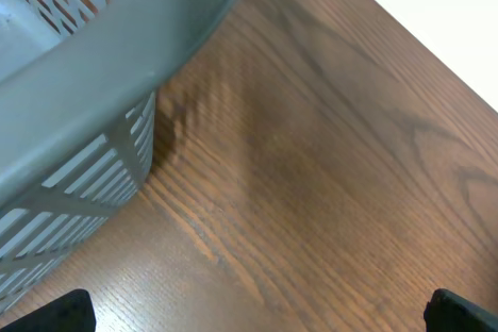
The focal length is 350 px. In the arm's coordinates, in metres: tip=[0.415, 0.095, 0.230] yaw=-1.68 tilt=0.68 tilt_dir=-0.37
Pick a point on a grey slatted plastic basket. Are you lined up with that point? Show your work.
Grey slatted plastic basket: pixel (35, 96)
Going straight down, the gripper lands at: (202, 272)
Error right in the image: about -0.056 m
Error up in the image: about 0.051 m
Image right, in the arm's axes = (cos(yaw), sin(yaw)) = (cos(-1.68), sin(-1.68)) = (-0.109, -0.994)
Image up, in the arm's axes = (-sin(yaw), cos(yaw)) = (0.994, -0.109)
Move = error right * image right + error up * image up = -0.056 * (-0.109, -0.994) + 0.051 * (0.994, -0.109) = (0.057, 0.050) m
Goal = tip + move = (0.415, 0.095) + (0.057, 0.050) = (0.472, 0.145) m
Length of the move = sqrt(0.057^2 + 0.050^2) = 0.076 m
Lined up (within 0.02 m)? 0.076 >= 0.02, so no
